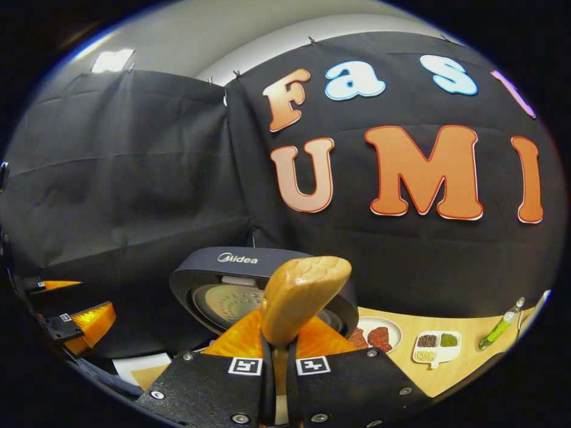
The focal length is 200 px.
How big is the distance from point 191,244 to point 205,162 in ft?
1.455

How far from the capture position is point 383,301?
0.585 m

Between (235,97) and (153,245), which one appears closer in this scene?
(153,245)

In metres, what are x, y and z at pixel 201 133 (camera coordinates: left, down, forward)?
(0.408, -0.453, 0.811)

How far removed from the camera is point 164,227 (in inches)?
26.44

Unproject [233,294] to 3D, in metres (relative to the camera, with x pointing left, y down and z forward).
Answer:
(0.054, 0.095, 0.180)

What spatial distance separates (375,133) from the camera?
510 mm

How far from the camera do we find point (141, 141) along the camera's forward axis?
1.901 feet

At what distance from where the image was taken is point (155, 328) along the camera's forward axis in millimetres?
558

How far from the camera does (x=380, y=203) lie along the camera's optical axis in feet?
1.824

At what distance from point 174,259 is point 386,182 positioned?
0.857 m

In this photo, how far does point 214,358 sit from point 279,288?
0.051 metres

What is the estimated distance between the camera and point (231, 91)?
2.908ft

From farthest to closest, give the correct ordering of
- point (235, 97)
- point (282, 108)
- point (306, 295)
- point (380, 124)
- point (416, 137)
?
1. point (235, 97)
2. point (282, 108)
3. point (380, 124)
4. point (416, 137)
5. point (306, 295)

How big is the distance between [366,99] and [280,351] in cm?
72.9

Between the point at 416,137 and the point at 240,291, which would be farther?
the point at 416,137

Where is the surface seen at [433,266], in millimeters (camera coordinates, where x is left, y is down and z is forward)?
(-479, 183, 459)

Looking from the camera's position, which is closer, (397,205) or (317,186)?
(397,205)

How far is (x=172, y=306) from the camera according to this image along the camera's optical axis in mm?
647

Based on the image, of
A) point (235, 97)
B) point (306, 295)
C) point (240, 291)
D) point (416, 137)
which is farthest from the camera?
point (235, 97)

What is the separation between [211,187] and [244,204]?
0.220 meters

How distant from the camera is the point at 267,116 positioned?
803mm

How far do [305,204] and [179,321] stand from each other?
0.831 metres
